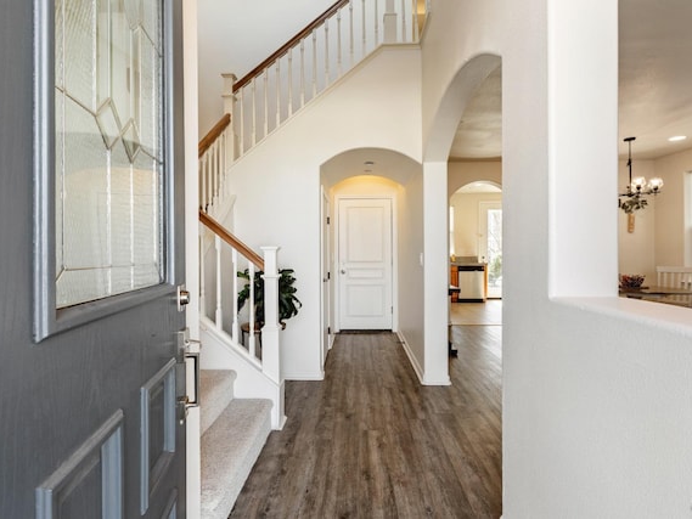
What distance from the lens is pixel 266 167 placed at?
3.92 m

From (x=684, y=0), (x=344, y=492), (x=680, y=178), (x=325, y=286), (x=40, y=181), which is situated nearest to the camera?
(x=40, y=181)

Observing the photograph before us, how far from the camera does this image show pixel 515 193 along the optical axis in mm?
1496

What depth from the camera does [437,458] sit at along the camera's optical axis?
92.8 inches

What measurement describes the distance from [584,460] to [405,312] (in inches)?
167

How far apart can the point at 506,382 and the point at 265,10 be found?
18.9 feet

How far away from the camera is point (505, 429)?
63.3 inches

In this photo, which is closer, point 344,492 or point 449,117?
point 344,492

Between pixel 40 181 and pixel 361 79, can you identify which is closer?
pixel 40 181

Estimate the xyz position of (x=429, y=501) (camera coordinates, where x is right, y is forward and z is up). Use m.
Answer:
(0.40, 1.96, -1.17)

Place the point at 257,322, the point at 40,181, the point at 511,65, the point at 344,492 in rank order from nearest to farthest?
the point at 40,181 < the point at 511,65 < the point at 344,492 < the point at 257,322

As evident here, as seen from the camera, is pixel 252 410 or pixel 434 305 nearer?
pixel 252 410

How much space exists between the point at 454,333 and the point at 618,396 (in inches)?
210

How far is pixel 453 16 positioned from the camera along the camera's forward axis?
244cm

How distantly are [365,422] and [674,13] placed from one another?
10.8 ft

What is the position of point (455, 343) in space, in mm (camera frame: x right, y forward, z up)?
(1464, 5421, -1122)

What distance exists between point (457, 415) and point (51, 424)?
297 cm

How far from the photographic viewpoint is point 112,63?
678 millimetres

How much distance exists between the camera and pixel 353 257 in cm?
613

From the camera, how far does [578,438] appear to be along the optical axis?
1.06 m

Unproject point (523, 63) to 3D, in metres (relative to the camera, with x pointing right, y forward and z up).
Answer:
(0.61, 1.39, 0.67)

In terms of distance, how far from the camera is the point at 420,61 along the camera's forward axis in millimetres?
3794

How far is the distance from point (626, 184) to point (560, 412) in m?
6.59
